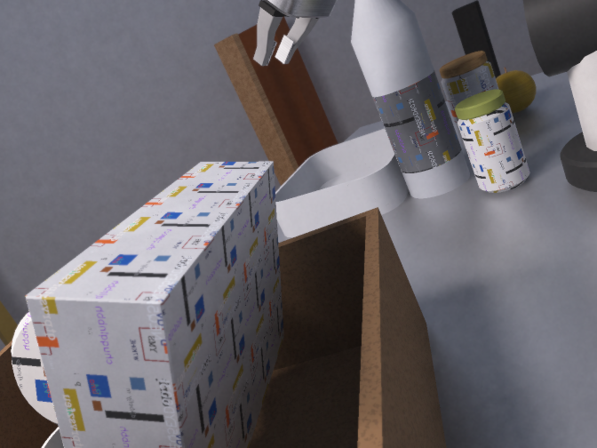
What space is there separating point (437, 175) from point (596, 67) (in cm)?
24.3

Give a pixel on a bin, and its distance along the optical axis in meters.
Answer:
(345, 196), 0.751 meters

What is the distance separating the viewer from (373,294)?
1.009 feet

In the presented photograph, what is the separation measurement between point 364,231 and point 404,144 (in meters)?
0.31

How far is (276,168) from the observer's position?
2.94m

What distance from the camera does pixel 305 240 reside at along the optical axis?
442 millimetres

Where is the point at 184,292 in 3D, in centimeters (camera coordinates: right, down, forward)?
(-4.8, 2.9, 22.1)

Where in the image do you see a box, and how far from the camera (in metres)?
(169, 318), 0.205 metres

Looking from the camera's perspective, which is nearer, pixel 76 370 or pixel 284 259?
pixel 76 370

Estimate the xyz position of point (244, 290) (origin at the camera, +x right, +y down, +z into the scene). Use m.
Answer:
(-0.033, 0.041, 0.320)

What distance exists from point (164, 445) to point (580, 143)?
1.816 feet

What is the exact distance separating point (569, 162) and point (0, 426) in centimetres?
62.7

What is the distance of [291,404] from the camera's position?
0.44 m

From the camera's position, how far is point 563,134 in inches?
28.62

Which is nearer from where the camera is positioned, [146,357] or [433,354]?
[146,357]

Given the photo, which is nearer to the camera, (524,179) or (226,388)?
(226,388)

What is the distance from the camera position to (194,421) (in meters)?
0.23

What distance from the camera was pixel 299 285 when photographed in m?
0.46

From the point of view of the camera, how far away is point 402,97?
0.68 metres

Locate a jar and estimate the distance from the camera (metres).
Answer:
(492, 141), 0.617 metres
